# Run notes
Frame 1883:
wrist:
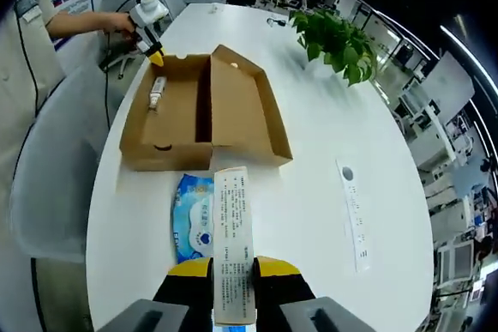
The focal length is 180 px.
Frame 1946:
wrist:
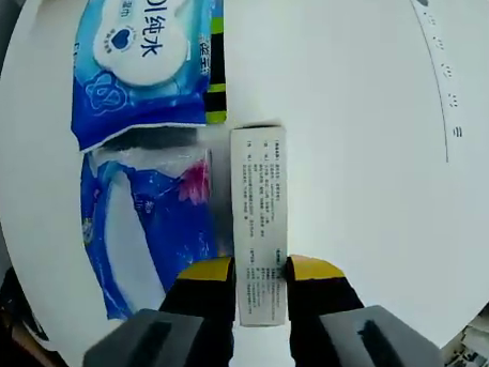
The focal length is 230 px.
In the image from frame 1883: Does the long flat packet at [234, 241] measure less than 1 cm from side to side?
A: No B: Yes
A

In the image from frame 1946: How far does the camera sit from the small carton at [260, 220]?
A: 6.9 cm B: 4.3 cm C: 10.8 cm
C

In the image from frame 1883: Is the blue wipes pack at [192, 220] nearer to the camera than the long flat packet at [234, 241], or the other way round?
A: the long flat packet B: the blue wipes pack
A

